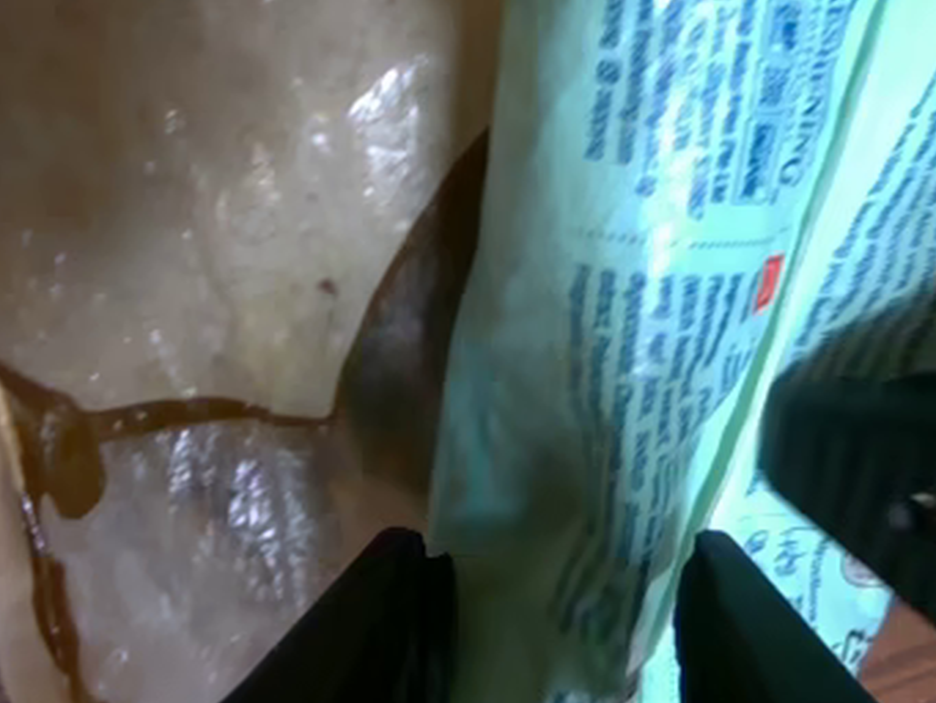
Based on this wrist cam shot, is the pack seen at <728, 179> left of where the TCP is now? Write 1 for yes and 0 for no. 0
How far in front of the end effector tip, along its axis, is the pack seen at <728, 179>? 7 millimeters
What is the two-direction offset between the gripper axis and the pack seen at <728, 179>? 18 millimeters to the right, 43 millimeters up
